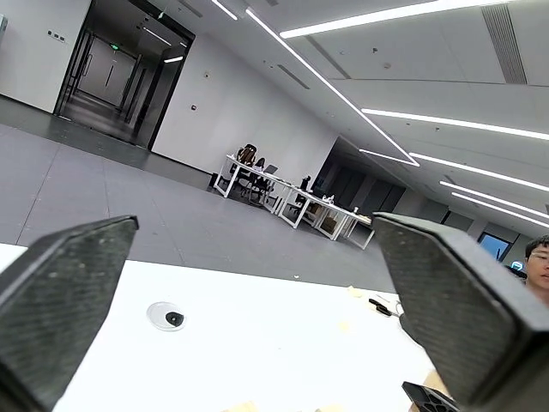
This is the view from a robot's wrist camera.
1. The spot at pixel [360, 310] — depth in inches?
30.4 in.
2. How far does the spot at pixel [250, 312] lie from the point of view of this shot in inches?
19.1 in.
3. Depth of the spot at pixel [333, 394] from the viewer in inches?
15.4 in.
